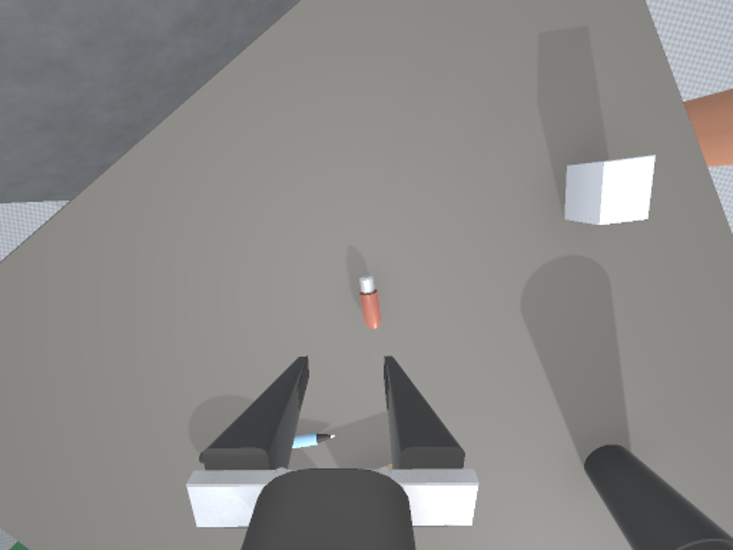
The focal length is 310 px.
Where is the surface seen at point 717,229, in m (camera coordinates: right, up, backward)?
(0.290, 0.037, -0.255)

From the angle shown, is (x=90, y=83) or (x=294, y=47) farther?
(x=90, y=83)

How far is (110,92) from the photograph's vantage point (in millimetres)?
502

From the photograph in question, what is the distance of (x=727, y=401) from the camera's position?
0.301 m

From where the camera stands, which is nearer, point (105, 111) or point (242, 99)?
point (242, 99)

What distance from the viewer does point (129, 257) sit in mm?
265

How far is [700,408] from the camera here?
30.3 cm

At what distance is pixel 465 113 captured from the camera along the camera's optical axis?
0.233 metres

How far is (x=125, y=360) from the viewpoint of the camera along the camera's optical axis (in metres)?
0.293

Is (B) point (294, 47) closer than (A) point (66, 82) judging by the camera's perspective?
Yes

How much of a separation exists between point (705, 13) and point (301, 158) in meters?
1.217

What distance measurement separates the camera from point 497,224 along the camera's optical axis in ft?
0.838

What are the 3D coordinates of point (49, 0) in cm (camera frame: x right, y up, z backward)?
(-34.7, 30.0, -33.8)

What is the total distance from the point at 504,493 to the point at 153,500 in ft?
1.261

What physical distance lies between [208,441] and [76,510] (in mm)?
188

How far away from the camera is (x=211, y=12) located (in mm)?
488

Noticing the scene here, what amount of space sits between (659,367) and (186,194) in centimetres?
45.0
